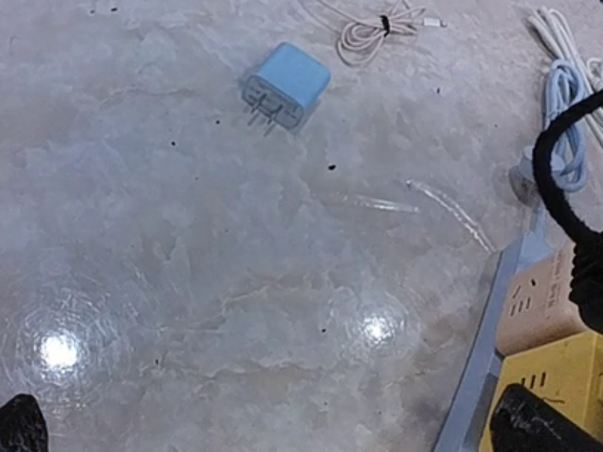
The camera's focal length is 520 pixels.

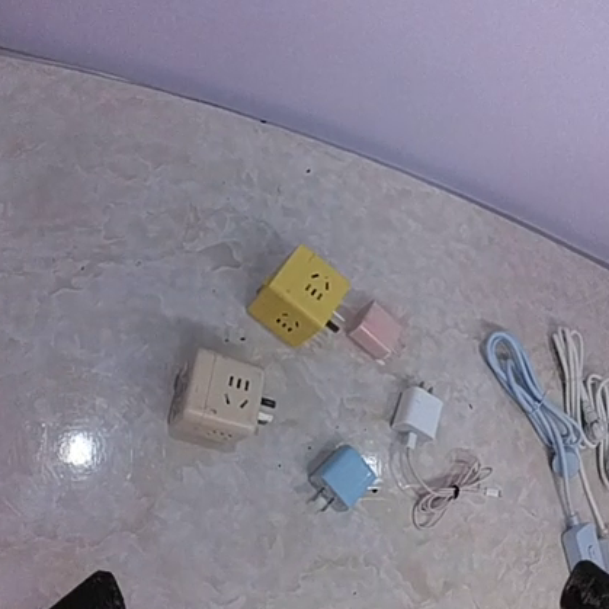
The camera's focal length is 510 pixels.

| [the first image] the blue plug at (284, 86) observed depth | 321 mm |
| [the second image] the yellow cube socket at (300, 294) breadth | 61 mm |
